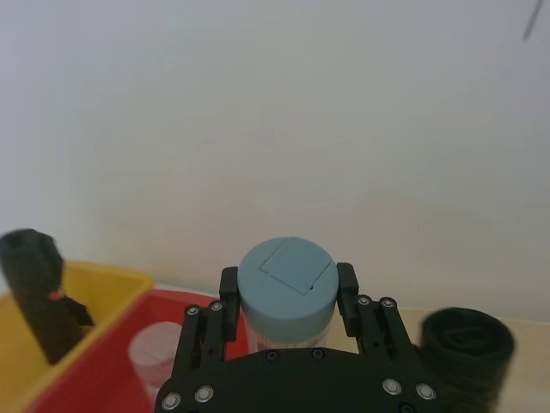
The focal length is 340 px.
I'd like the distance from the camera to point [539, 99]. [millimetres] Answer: about 272 mm
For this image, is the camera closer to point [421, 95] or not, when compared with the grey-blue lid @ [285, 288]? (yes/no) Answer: no
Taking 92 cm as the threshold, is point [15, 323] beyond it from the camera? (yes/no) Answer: no
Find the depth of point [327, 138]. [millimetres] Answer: about 344 mm
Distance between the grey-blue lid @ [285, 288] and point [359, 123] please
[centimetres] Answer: about 22.3 cm
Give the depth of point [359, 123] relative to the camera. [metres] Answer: about 0.326 m
